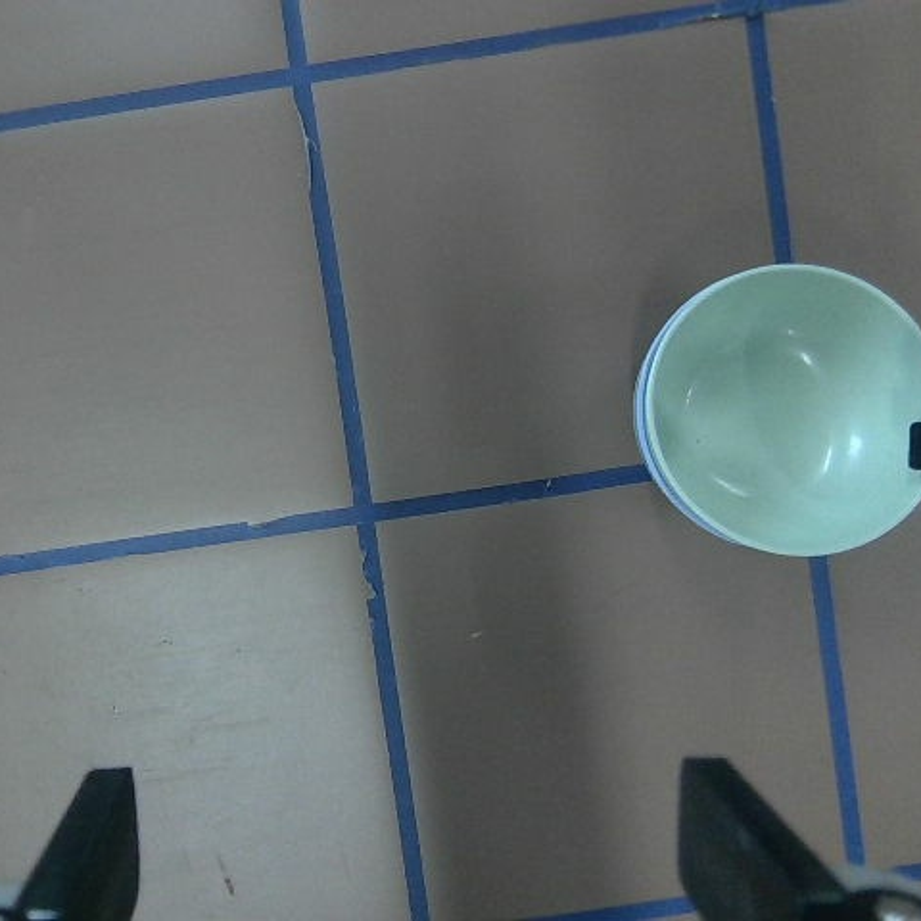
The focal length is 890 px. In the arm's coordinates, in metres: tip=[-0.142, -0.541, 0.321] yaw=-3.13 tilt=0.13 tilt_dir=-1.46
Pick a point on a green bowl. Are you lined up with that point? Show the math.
Green bowl: pixel (785, 384)
Where the gripper would land: (370, 579)
Offset right in the image ~ 0.219 m
Offset up in the image ~ 0.099 m
Image right, in the arm's axes = (cos(yaw), sin(yaw)) = (cos(-3.13), sin(-3.13)) = (-1.000, -0.012)
Image up, in the arm's axes = (-sin(yaw), cos(yaw)) = (0.012, -1.000)
Move = offset right * image right + offset up * image up = 0.219 * (-1.000, -0.012) + 0.099 * (0.012, -1.000) = (-0.218, -0.102) m
Target = tip + move = (-0.142, -0.541) + (-0.218, -0.102) = (-0.360, -0.643) m
Length of the move = sqrt((-0.218)**2 + (-0.102)**2) = 0.241 m
Lined up (within 0.02 m)? 0.241 >= 0.02, so no
